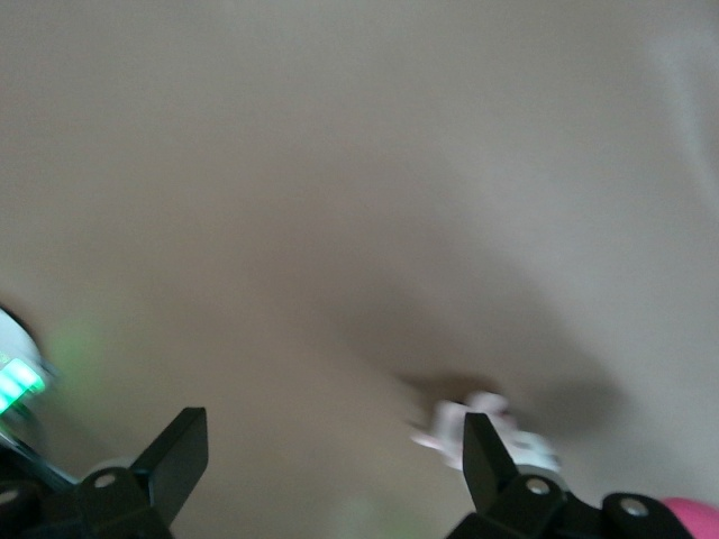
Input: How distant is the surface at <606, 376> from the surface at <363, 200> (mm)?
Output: Best guess: 439 millimetres.
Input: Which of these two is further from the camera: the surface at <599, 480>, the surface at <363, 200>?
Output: The surface at <599, 480> lies farther out.
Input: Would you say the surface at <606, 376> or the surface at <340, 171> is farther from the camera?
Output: The surface at <606, 376>, it's more distant.
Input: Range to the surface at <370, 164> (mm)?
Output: It's 505 millimetres away.
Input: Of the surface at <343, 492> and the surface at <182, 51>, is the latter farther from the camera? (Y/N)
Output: N
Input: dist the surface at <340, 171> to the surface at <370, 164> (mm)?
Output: About 35 millimetres.
